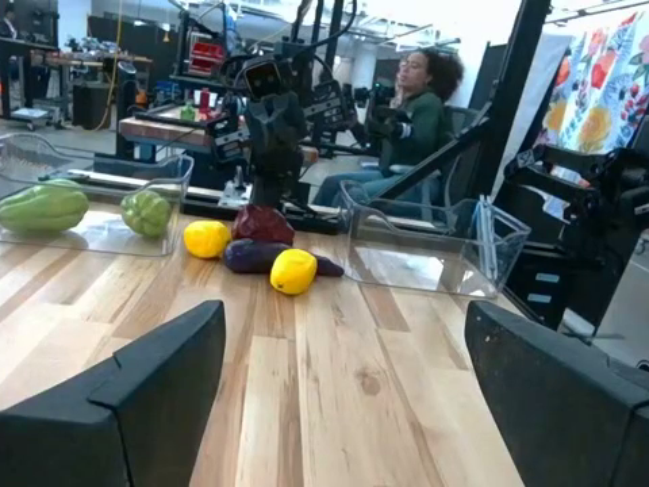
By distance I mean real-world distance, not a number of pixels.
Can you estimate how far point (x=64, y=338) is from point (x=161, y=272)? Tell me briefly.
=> Approximately 15.9 centimetres.
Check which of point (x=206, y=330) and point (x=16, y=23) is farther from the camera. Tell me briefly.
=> Point (x=16, y=23) is farther.
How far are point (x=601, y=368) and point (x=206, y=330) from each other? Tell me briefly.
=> It comes to 7.1 centimetres.
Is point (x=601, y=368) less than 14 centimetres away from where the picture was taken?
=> Yep.
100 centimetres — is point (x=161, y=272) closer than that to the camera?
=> Yep.
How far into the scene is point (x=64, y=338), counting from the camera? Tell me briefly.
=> I'd say 37.4 centimetres.
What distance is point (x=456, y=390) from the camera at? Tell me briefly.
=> Depth: 41.0 centimetres.
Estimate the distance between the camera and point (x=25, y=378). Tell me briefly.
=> Point (x=25, y=378) sits about 32.1 centimetres away.
